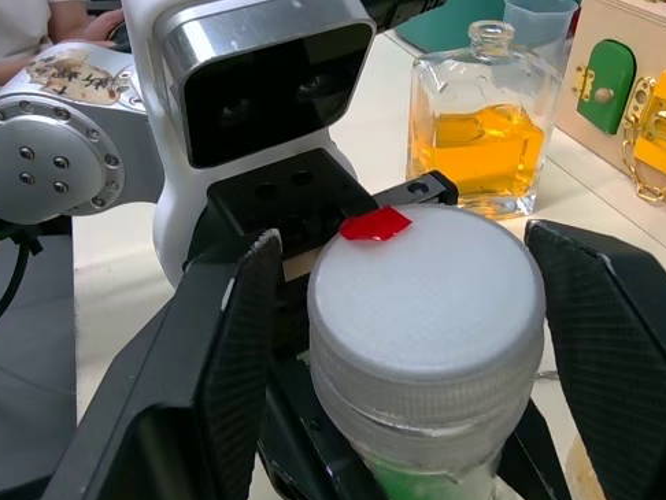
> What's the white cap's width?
3.7 cm.
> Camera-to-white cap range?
8.6 cm.
